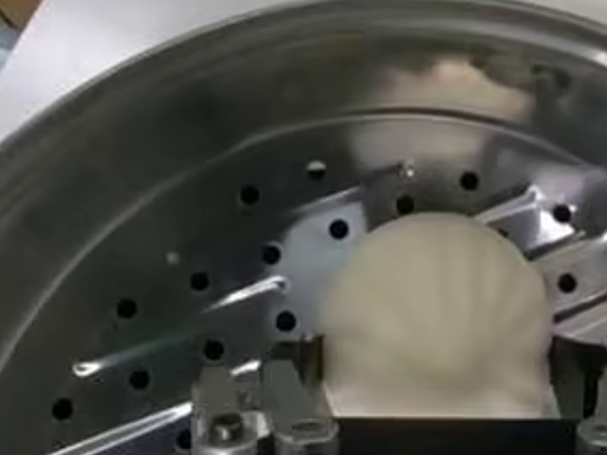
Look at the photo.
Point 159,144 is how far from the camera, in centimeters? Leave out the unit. 22.0
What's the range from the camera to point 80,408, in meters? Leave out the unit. 0.237
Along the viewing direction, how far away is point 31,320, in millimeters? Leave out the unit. 234
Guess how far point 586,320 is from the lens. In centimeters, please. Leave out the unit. 23.1
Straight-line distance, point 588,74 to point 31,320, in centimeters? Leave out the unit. 18.5
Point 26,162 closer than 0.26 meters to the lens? yep
